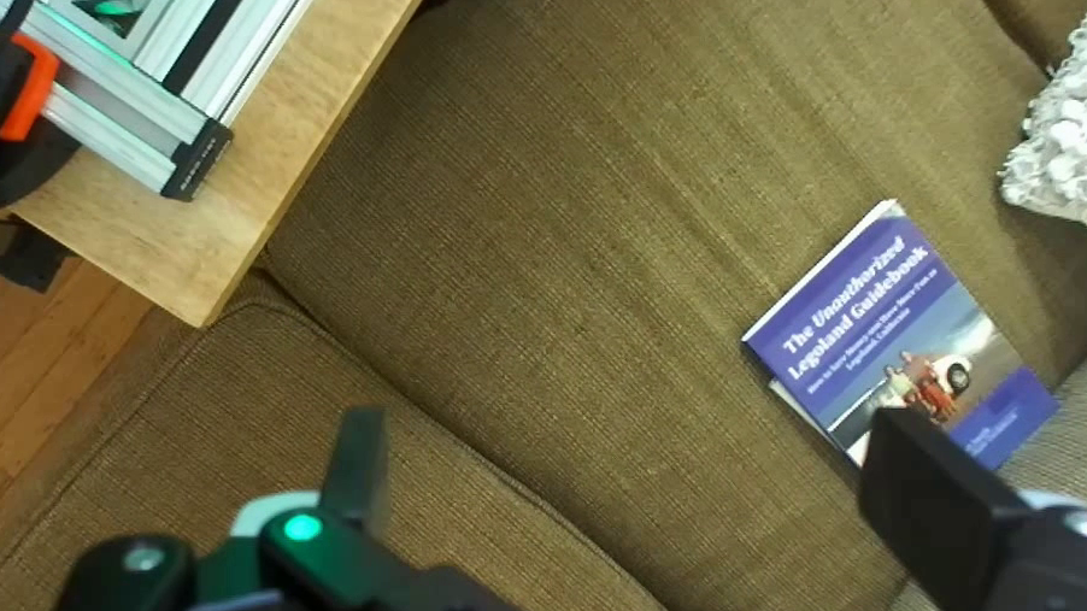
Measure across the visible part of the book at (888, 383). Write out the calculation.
Actual span ≈ 15.5 cm
Opposite edges: (831, 440), (974, 300)
Span in pixels = sqrt((974 - 831)^2 + (440 - 300)^2) = 200 px
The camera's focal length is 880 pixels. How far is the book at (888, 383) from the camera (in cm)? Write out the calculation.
Depth = focal length * actual span / span in pixels = 880 * 15.5 / 200 = 68.2 cm
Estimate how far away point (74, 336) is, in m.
0.984
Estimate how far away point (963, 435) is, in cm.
70.4
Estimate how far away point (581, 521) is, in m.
0.700
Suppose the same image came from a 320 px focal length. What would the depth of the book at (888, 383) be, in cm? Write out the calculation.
Depth = focal length * actual span / span in pixels = 320 * 15.5 / 200 = 24.8 cm
